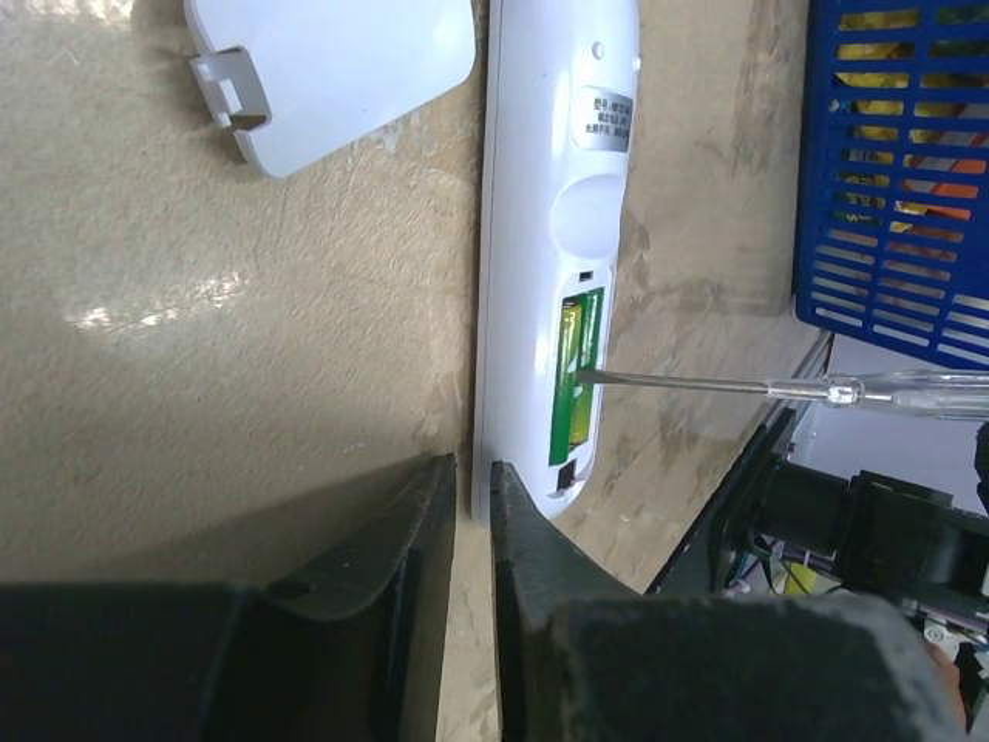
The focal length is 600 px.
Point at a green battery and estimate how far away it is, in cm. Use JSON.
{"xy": [572, 309], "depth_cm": 14.8}
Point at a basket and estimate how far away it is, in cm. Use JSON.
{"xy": [890, 271], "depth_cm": 39.5}
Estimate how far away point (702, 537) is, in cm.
40.4
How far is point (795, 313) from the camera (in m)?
0.498
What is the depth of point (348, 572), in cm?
8.1
